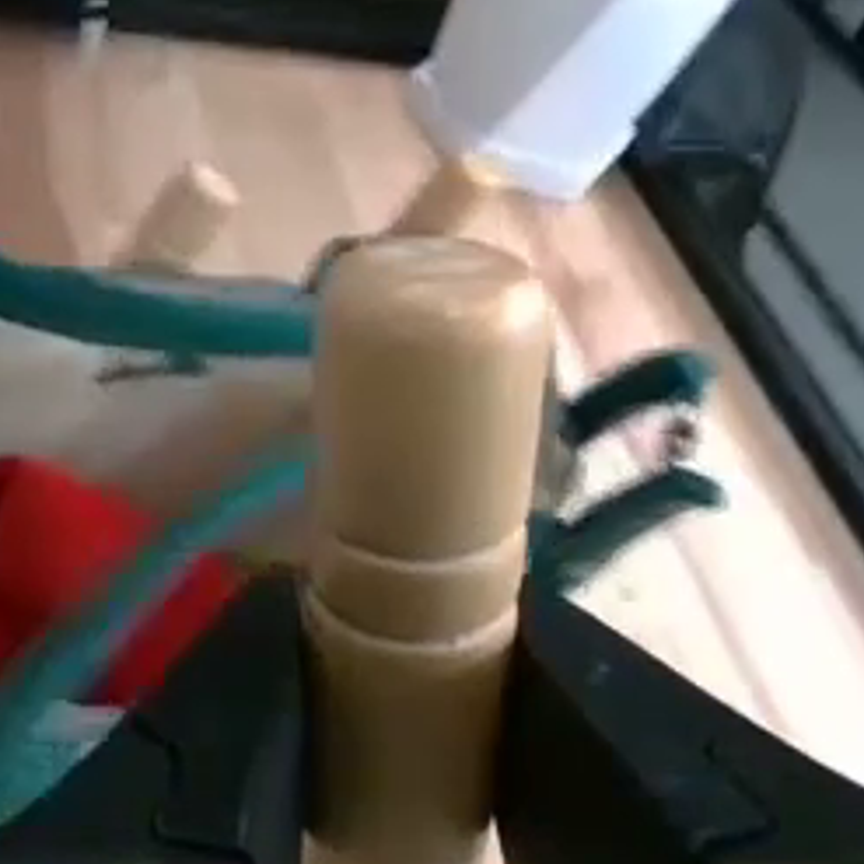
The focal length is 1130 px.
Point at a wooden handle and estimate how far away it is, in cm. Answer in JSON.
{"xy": [435, 309], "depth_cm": 7.7}
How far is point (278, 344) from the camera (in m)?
0.221
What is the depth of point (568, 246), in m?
0.605
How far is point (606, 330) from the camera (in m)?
0.563
